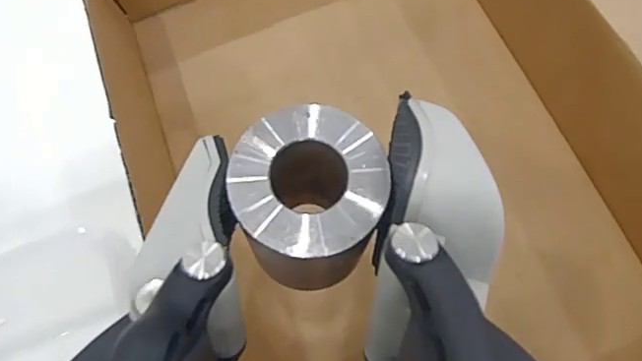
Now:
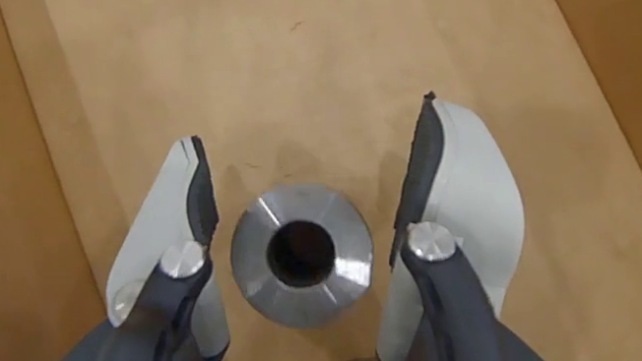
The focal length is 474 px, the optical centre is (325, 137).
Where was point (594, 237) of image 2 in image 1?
[573, 246]
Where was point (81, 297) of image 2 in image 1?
hidden
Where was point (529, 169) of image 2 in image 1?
[522, 197]
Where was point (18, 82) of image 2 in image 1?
[158, 131]
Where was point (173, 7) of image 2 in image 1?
[271, 85]
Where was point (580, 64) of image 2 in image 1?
[553, 127]
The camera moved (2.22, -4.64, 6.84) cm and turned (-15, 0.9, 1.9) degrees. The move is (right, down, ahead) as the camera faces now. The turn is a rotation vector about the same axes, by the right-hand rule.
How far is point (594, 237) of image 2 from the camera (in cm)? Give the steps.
In image 1: (573, 246)
Lens distortion: too large to triangulate
Depth ≈ 16.3 cm
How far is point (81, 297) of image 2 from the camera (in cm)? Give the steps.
In image 1: hidden, so can't triangulate
Depth ≈ 16.3 cm
